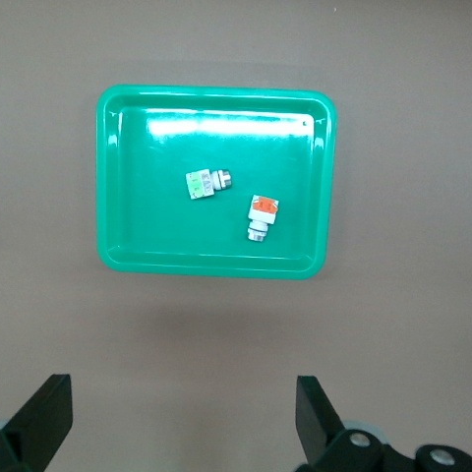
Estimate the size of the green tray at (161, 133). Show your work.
True span ≈ 32.6 cm
Edge pixels: (98, 176), (331, 186)
Span in the image = sqrt((331 - 98)^2 + (186 - 176)^2) = 233 px
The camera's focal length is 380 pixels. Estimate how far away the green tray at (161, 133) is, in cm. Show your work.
Depth = focal length * true span / span in the image = 380 * 32.6 / 233 = 53.2 cm
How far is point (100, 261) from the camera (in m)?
0.588
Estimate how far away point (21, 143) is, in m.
0.564
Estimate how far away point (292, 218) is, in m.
0.569
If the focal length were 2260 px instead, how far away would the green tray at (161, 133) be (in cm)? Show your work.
Depth = focal length * true span / span in the image = 2260 * 32.6 / 233 = 316.2 cm
